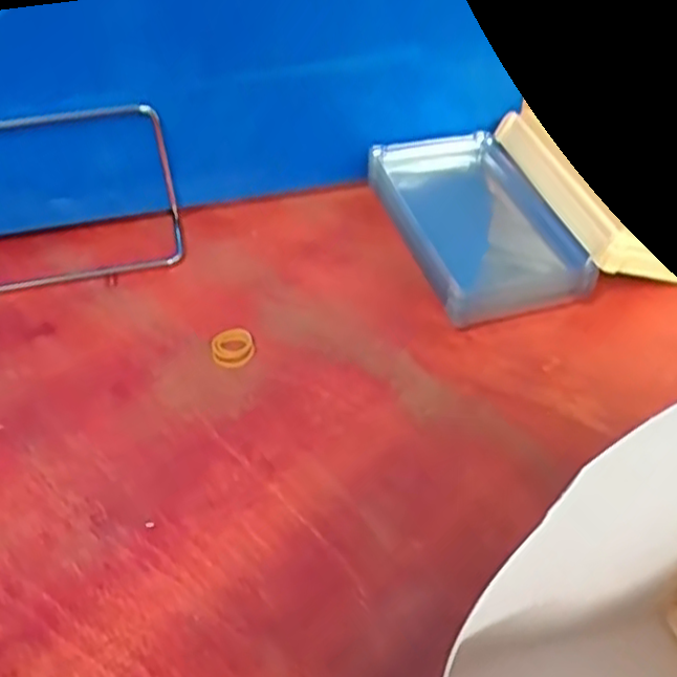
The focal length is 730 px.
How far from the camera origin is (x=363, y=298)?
41.9cm

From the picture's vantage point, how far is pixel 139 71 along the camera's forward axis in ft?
1.270

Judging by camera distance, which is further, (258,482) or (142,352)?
(142,352)

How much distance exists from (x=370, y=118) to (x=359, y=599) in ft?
1.011

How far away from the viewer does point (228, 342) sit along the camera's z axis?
0.389 meters

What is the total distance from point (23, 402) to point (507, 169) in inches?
12.39

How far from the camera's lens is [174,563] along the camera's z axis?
29.7cm

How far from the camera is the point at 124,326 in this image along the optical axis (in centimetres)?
40.5

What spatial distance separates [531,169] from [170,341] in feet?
0.769

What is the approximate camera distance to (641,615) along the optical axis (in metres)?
0.261

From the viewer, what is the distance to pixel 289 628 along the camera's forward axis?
0.906 feet

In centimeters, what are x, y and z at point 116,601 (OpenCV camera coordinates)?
(-8.8, 10.4, 28.9)

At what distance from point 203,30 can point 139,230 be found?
0.140 meters

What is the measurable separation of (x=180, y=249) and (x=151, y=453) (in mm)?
159

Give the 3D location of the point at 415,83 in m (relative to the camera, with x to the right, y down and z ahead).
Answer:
(0.048, -0.158, 0.457)

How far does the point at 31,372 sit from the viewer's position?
38.3 cm

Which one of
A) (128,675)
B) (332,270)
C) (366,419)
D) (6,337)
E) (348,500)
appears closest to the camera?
(128,675)

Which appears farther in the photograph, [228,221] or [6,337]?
[228,221]

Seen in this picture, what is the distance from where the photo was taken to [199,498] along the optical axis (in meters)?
0.322

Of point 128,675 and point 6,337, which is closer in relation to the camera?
point 128,675

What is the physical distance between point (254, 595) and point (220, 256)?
228 mm

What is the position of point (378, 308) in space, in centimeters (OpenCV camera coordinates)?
(2.3, -1.7, 41.2)

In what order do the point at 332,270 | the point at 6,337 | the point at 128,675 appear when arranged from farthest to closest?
1. the point at 332,270
2. the point at 6,337
3. the point at 128,675
